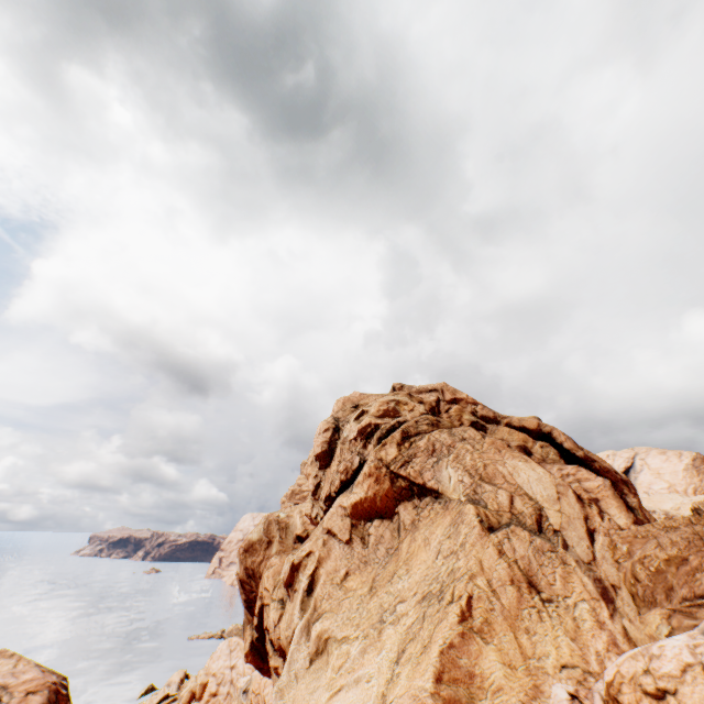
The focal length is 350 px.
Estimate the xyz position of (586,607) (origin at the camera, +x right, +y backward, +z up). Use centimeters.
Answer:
(1189, -1783, -1295)

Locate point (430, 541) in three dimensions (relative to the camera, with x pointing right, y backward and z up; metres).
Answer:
(4.71, -21.06, -11.35)

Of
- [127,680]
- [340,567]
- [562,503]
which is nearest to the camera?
[340,567]

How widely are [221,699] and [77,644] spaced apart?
5510 centimetres

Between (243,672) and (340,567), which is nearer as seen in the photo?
(340,567)

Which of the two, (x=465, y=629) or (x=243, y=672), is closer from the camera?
(x=465, y=629)

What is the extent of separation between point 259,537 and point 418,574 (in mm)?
24918

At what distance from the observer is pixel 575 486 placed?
85.7 feet

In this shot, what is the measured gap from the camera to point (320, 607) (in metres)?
20.1

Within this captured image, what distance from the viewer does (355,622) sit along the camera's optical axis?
18.6 meters

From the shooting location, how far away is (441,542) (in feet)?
67.7

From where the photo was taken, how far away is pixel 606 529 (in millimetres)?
22953

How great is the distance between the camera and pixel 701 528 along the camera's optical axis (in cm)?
2019

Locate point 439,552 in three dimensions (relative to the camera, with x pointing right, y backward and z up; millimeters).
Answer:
(5023, -20219, -11531)

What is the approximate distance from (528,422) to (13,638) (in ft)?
369

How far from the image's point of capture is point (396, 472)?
2519 centimetres

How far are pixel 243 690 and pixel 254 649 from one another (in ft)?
62.7

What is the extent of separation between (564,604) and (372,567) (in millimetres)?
10275

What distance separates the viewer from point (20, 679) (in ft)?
74.1

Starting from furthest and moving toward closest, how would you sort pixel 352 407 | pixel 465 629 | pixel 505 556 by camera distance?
pixel 352 407
pixel 505 556
pixel 465 629

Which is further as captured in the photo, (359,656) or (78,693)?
(78,693)

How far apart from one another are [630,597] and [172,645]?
92.2m

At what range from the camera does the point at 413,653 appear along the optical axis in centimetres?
1595
